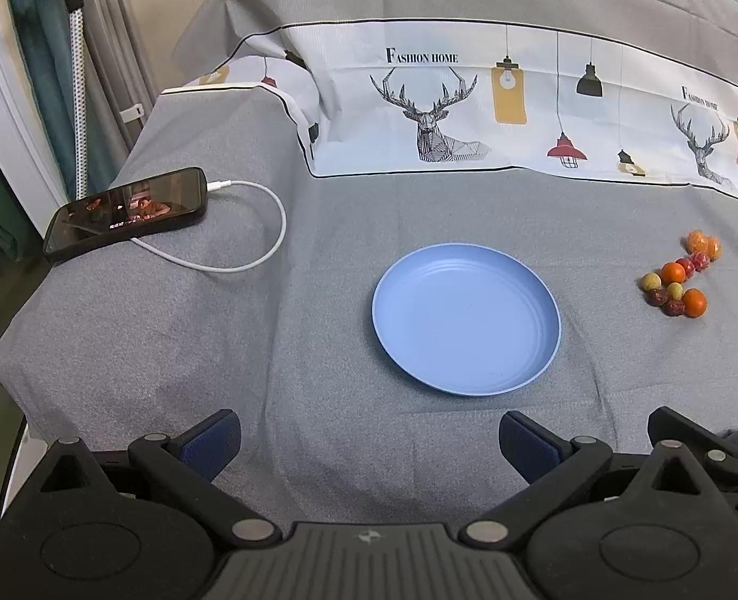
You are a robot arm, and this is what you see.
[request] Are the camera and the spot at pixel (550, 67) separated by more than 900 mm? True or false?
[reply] False.
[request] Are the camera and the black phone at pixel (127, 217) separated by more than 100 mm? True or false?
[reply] True.
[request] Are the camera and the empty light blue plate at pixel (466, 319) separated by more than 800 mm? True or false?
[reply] False.
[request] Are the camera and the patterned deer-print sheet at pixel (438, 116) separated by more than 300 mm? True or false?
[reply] True.
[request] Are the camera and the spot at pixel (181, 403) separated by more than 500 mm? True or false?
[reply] False.
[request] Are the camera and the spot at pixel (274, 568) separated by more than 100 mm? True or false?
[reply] False.
